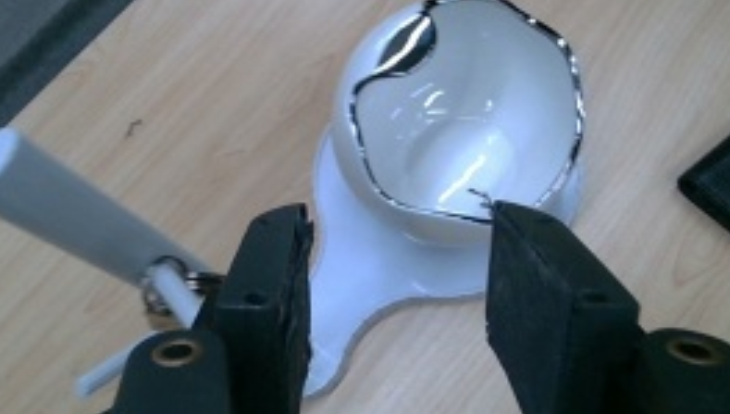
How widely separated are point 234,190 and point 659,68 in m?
0.295

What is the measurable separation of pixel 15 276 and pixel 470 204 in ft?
1.055

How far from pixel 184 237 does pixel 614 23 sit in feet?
1.083

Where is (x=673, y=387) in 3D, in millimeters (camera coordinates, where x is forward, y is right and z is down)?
(64, 32, 19)

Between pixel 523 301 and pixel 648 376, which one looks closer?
pixel 648 376

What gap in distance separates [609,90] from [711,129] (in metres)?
0.065

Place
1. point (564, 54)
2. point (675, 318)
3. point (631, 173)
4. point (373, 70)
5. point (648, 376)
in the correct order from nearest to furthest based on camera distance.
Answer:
point (648, 376) < point (373, 70) < point (564, 54) < point (675, 318) < point (631, 173)

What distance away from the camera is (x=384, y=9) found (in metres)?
0.457

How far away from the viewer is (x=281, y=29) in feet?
1.527

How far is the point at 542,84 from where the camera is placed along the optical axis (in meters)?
0.346

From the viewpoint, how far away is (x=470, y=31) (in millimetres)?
344

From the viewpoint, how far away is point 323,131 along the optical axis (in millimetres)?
407

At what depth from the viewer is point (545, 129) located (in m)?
0.351

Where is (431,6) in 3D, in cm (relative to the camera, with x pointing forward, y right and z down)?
(31.5, 3.4, -10.4)

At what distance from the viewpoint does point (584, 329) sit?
0.074 meters

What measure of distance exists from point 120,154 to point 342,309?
0.215 meters

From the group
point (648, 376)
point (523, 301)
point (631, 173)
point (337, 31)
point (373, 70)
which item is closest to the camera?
point (648, 376)

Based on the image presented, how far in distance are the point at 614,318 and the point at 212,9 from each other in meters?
0.472

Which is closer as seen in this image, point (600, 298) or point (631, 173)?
point (600, 298)

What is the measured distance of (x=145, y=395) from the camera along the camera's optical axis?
0.202ft

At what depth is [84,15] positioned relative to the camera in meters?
1.293

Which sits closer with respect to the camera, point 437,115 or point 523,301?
point 523,301

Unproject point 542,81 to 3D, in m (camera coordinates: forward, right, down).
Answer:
(0.345, 0.100, -0.070)
